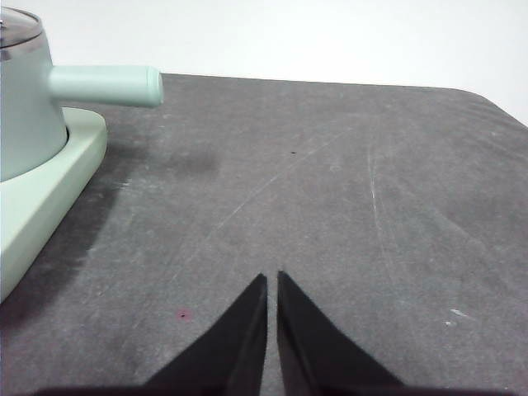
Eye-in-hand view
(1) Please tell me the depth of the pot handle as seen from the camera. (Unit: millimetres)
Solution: 279 mm
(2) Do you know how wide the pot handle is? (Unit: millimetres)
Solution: 28 mm
